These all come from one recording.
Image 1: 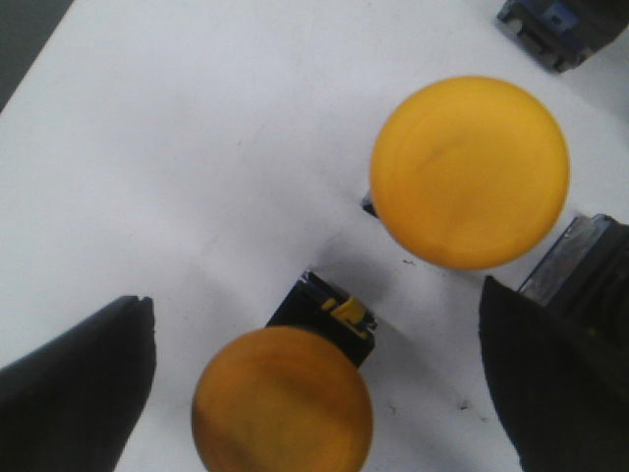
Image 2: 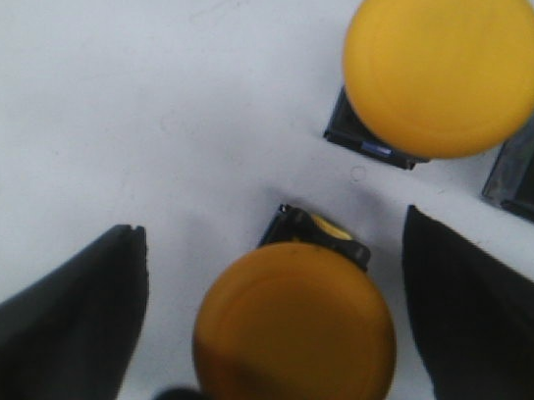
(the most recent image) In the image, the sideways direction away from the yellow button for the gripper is left.
